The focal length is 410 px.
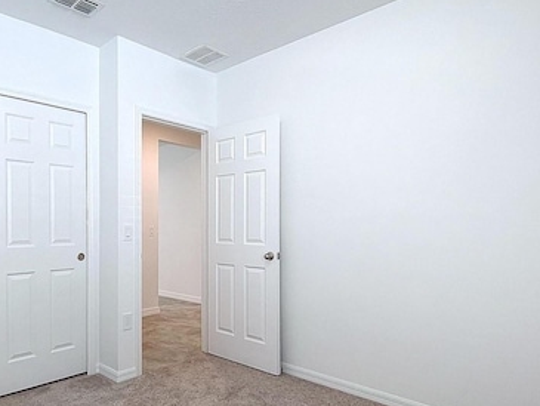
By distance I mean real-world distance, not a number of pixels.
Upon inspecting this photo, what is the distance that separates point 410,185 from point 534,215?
2.16ft

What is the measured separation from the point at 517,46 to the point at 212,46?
2.02m

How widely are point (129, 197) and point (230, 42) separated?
4.77ft

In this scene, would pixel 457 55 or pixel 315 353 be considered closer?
pixel 457 55

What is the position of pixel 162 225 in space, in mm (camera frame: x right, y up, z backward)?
(-1889, -396, -6910)

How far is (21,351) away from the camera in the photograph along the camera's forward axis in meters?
2.63

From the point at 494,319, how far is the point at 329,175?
4.46ft

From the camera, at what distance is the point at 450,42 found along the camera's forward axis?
270 cm

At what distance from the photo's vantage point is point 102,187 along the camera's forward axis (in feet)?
10.2

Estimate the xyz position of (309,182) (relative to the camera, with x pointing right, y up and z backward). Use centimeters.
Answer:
(28, 15, -327)

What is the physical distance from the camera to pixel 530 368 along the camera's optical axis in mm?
2363

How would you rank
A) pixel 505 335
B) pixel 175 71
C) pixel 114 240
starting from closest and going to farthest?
1. pixel 505 335
2. pixel 114 240
3. pixel 175 71

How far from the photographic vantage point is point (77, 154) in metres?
3.05

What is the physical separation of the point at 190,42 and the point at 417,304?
2.50m

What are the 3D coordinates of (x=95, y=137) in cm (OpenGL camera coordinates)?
(-140, 53, -315)

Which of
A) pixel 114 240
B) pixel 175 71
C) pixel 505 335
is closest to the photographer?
pixel 505 335

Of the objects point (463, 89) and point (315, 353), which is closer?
point (463, 89)

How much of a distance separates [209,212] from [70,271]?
1322 mm

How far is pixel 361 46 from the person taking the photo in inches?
120

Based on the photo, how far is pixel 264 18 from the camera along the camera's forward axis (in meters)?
2.98

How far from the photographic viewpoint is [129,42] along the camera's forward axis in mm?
3140

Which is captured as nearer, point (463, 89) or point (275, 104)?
point (463, 89)

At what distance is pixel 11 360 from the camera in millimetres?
2569
